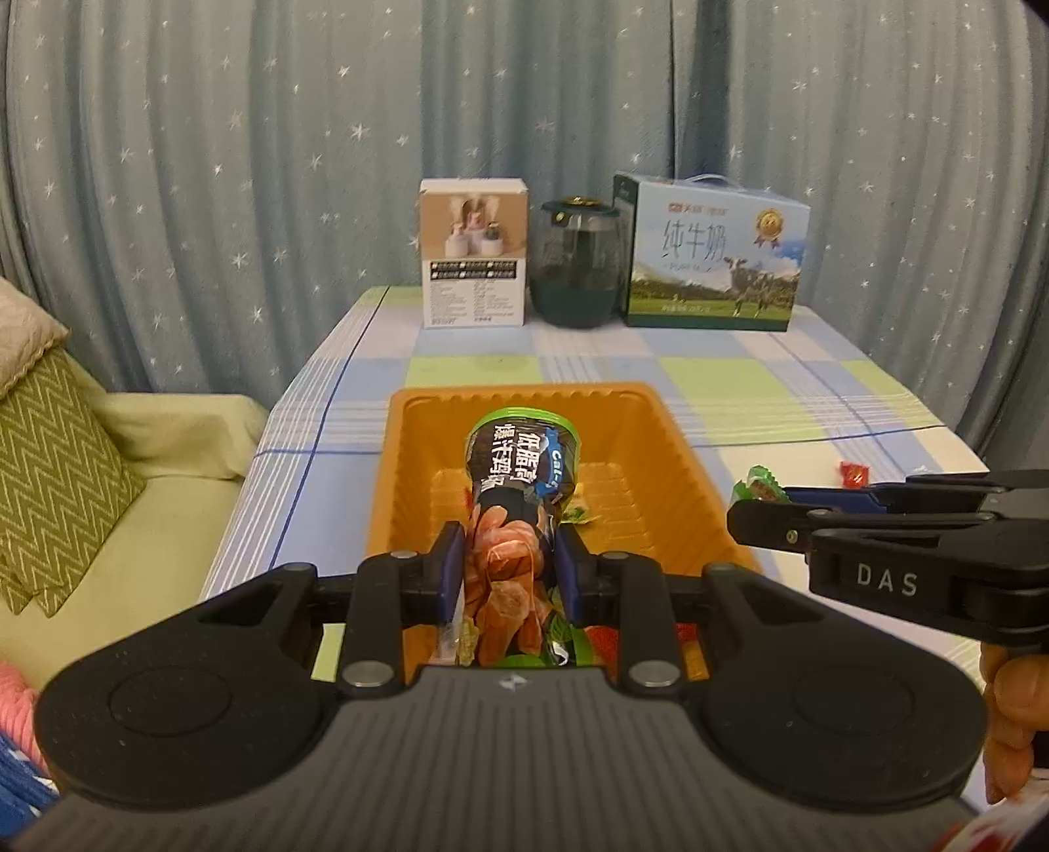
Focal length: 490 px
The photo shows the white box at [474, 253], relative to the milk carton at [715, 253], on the left.
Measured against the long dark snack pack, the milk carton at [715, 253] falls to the right in the image.
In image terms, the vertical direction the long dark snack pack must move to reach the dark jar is up.
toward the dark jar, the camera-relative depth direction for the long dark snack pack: farther
